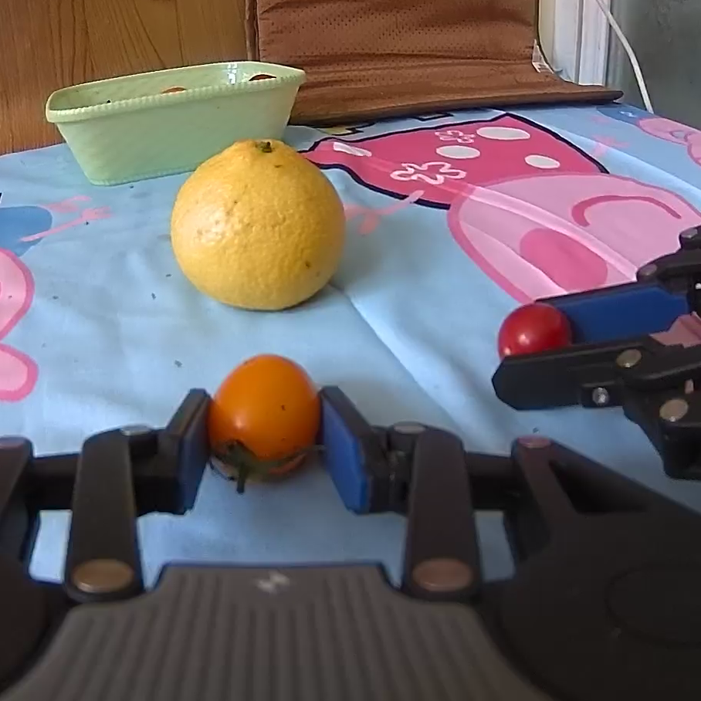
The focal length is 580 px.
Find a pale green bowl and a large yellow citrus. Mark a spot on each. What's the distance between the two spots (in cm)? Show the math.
Pale green bowl: at (126, 130), depth ≈ 33.6 cm
Large yellow citrus: at (255, 218), depth ≈ 19.4 cm
Offset across the image ≈ 10.7 cm
Depth offset = 33.6 - 19.4 = 14.2 cm
Total distance = √(offset across the image² + depth offset²) = √(10.7² + 14.2²) = 17.8 cm
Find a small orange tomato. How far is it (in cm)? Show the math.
Pixel: (264, 416)
Edge pixels: (232, 372), (295, 467)
Apparent size = √((295 - 232)² + (467 - 372)²) = 114 px
Actual size ≈ 2.9 cm
Depth = focal length × actual size / apparent size = 580 × 2.9 / 114 = 14.8 cm
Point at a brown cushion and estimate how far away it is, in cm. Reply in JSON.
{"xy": [401, 1], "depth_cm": 56.6}
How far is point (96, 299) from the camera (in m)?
0.234
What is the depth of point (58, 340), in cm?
20.8
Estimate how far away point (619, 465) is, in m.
0.139
